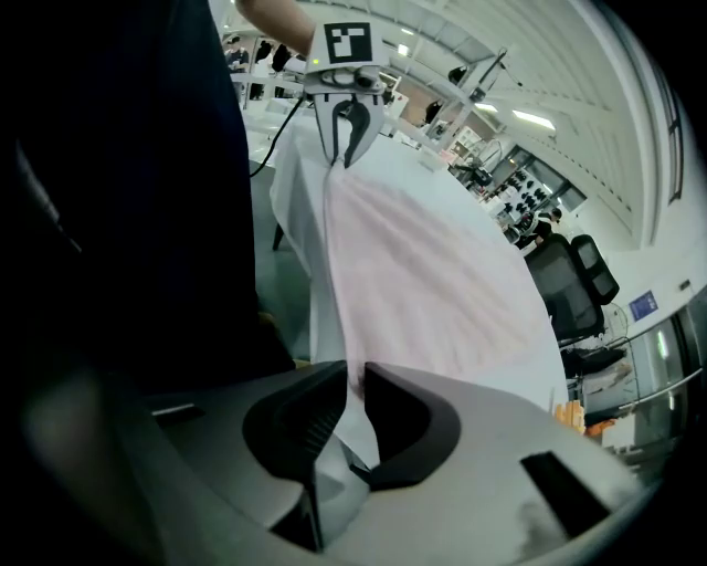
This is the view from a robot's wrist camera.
which is deeper the spot at (286, 213) or the towel @ (430, 276)
Answer in a sentence.
Measured from the camera, the farther of the spot at (286, 213) and the towel @ (430, 276) is the spot at (286, 213).

Quick one: depth of the spot at (303, 283) in cm? Answer in a sentence.
The range from the camera to the spot at (303, 283) is 92.4 cm.

Between the spot at (428, 323) and the towel @ (430, 276), what's the distance in cm? Answer in a sentence.
Measured in 3D, the distance from the spot at (428, 323) to the towel @ (430, 276) is 5.9 cm.

Depth to the spot at (436, 210), please. (in cm) Answer in a sentence.
Measured from the camera, the spot at (436, 210) is 28.9 cm away.

Of the two, the spot at (295, 197) and the spot at (428, 323), which is closest to the camera? Answer in a sentence.
Between the spot at (428, 323) and the spot at (295, 197), the nearer to the camera turns out to be the spot at (428, 323).

I want to know how far the spot at (351, 276) is from the camera. (in cm) Tell me briefly.
The scene depth at the spot at (351, 276) is 14.6 cm.

what is distance of the spot at (356, 215) to the camera
(in cm) Answer in a sentence.
Measured from the camera, the spot at (356, 215) is 19.0 cm away.

